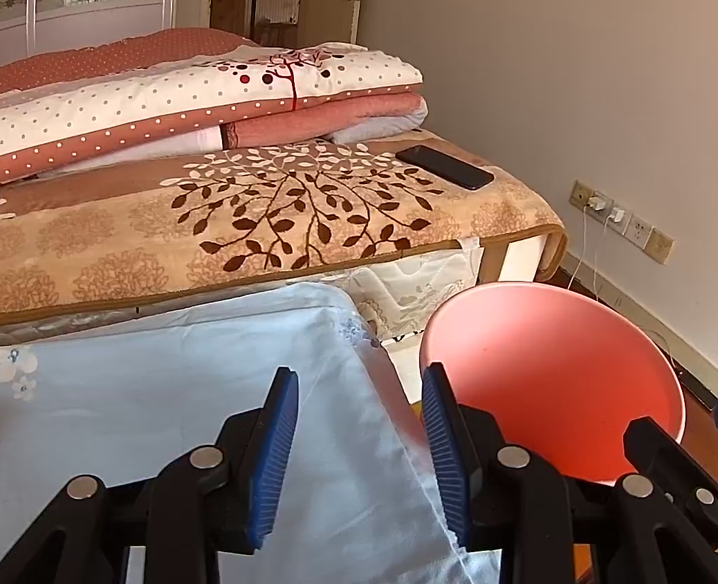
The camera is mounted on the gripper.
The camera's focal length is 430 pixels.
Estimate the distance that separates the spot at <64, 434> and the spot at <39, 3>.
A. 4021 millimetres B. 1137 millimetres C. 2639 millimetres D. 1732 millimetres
C.
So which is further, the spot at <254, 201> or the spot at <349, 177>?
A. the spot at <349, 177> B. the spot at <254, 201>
A.
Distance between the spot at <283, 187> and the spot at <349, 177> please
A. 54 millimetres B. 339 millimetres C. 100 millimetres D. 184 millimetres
C.
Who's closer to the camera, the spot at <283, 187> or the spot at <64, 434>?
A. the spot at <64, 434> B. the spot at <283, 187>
A.
